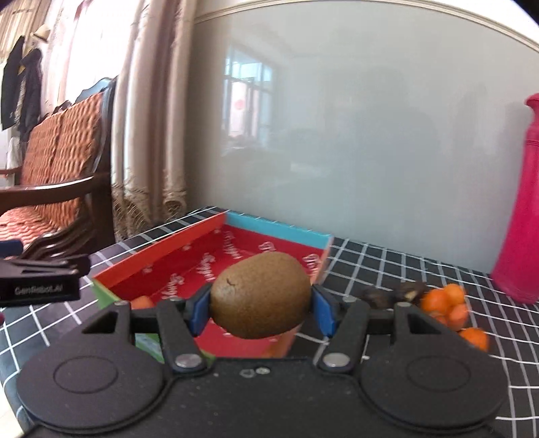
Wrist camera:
How much is the width of the kiwi at pixel (261, 297) in mm?

50 mm.

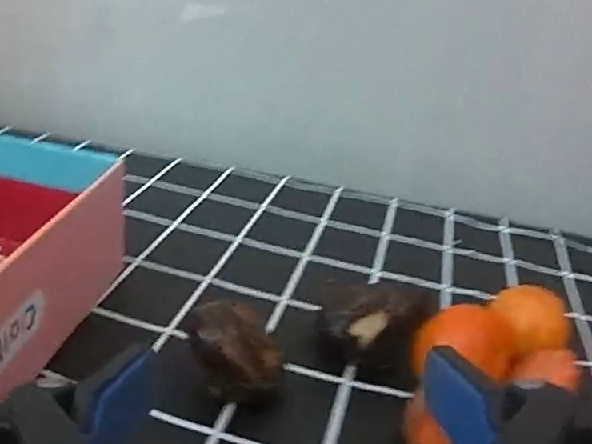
How much is the width of the dark brown wrinkled fruit at pixel (235, 350) in mm?

27 mm.

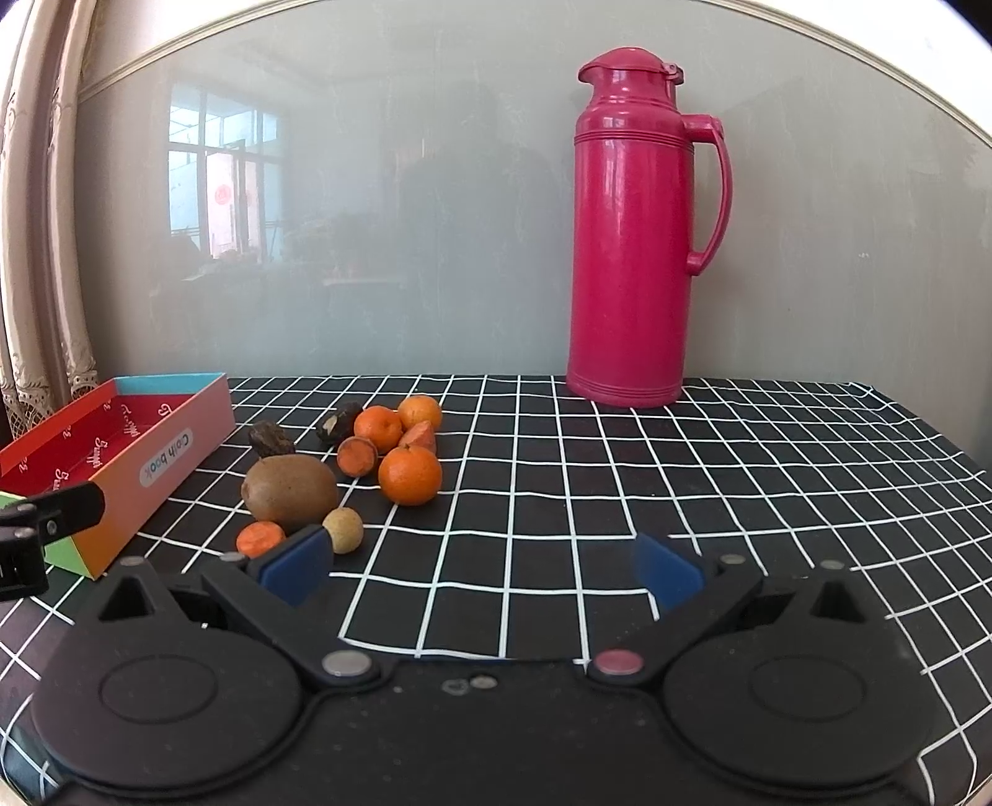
How much is the width of the orange at pixel (408, 471) in mm?

42 mm.

